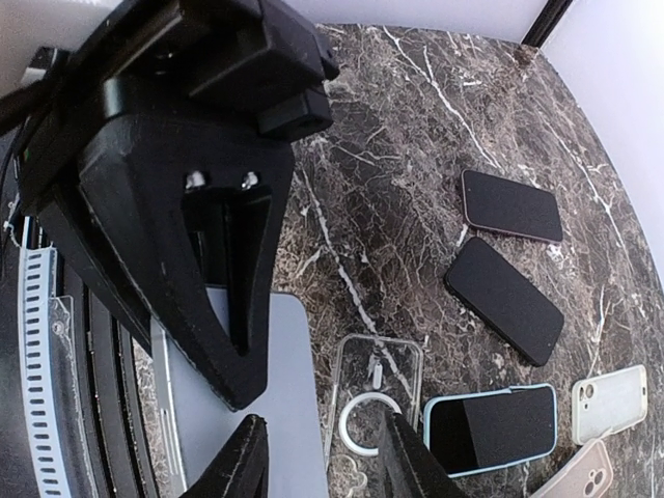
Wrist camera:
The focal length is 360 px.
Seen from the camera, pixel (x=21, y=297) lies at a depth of 26 centimeters.
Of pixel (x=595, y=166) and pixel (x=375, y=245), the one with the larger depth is pixel (x=595, y=166).
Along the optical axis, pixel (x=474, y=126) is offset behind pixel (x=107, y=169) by 35 centimeters.
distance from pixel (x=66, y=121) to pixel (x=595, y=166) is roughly 62 centimeters
